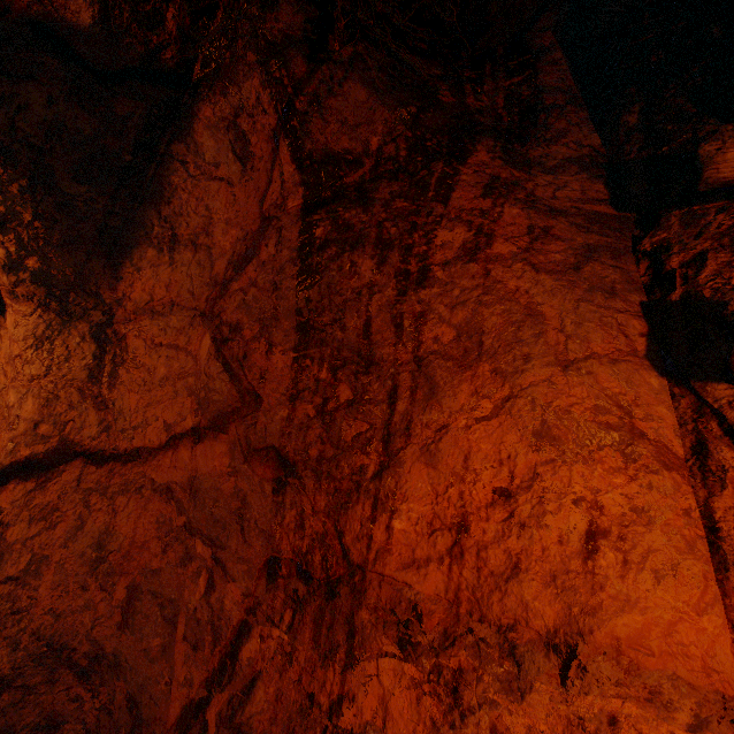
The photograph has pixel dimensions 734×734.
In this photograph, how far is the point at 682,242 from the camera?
1469 millimetres

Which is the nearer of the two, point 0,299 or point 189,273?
point 189,273

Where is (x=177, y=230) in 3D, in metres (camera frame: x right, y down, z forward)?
(-1.29, -0.93, 2.51)

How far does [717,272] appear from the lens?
4.36 feet

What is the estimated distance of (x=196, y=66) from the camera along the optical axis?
7.24 ft

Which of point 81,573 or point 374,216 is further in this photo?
point 81,573

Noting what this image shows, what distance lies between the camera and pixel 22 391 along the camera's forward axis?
2.36 m

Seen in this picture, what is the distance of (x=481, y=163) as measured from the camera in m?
1.98

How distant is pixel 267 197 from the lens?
7.27 feet

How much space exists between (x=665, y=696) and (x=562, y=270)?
4.50ft

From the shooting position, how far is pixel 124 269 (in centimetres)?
253

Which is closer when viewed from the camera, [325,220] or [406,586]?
[406,586]

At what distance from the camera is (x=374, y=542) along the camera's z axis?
1459 millimetres

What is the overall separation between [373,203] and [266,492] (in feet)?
5.17

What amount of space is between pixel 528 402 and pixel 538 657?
0.77m

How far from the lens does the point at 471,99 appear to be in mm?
2143

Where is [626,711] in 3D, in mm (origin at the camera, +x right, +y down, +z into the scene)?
(653, 868, 927)

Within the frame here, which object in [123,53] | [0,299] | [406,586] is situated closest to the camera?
[406,586]

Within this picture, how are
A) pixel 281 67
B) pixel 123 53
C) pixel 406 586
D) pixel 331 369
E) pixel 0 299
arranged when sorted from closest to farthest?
pixel 406 586 < pixel 331 369 < pixel 281 67 < pixel 123 53 < pixel 0 299

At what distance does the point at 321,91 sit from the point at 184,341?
162cm

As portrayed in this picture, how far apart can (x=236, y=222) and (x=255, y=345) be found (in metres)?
0.94

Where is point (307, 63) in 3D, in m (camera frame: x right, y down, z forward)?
(-0.31, -1.60, 1.94)

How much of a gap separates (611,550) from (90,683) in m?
2.65
